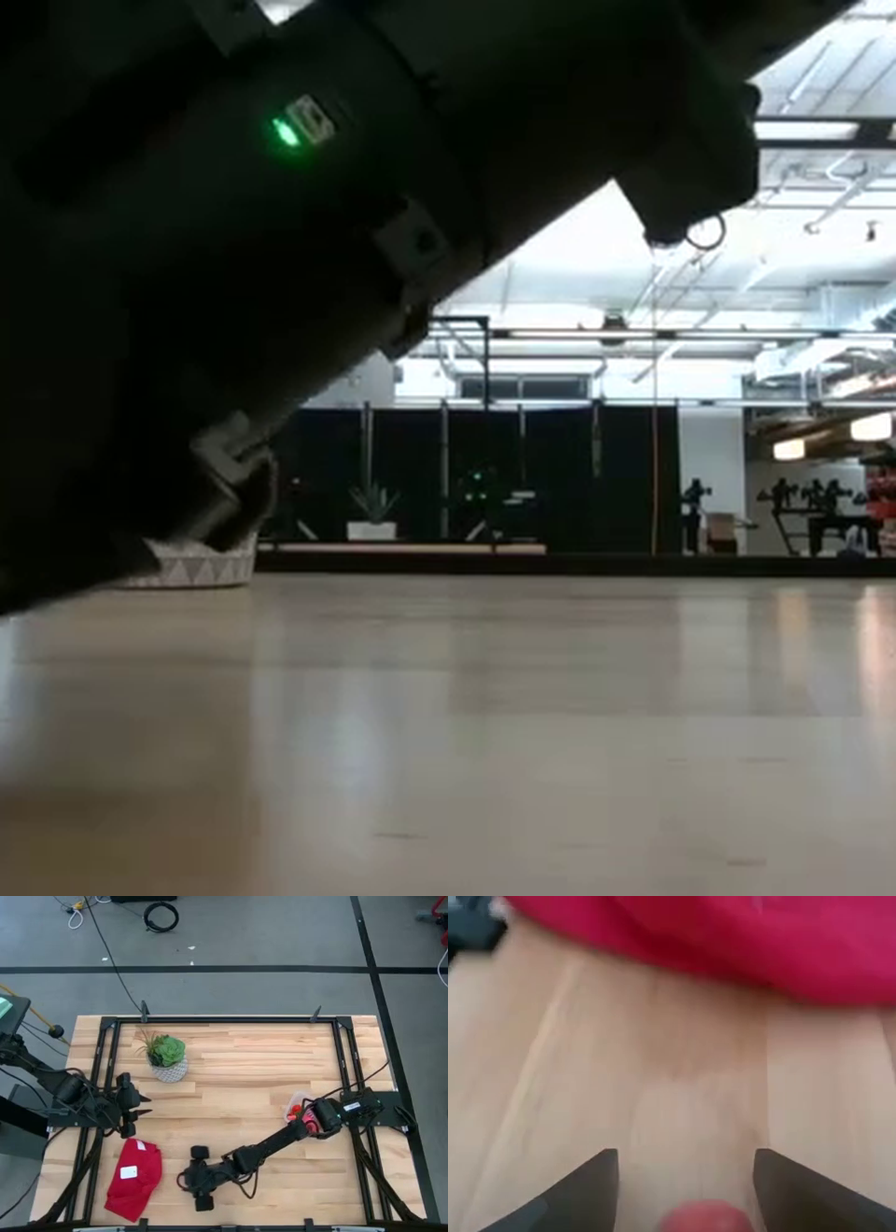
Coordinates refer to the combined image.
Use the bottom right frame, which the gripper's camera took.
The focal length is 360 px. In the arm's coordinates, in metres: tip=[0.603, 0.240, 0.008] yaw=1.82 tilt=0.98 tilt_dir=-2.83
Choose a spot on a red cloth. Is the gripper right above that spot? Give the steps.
Red cloth: pixel (771, 942)
Going straight down, the gripper lands at: (692, 1169)
Gap right in the image ≈ 0.033 m
Gap up in the image ≈ 0.073 m
Image right, in the arm's axes = (cos(yaw), sin(yaw)) = (cos(1.82), sin(1.82)) = (-0.247, 0.969)
Image up, in the arm's axes = (-sin(yaw), cos(yaw)) = (-0.969, -0.247)
Move = gap right × image right + gap up × image up = 0.033 × (-0.247, 0.969) + 0.073 × (-0.969, -0.247) = (-0.079, 0.014) m
Target = tip + move = (0.603, 0.240) + (-0.079, 0.014) = (0.524, 0.254) m
Length of the move = √((-0.079)² + 0.014²) = 0.080 m
Lined up (within 0.02 m)? 0.080 ≥ 0.02, so no
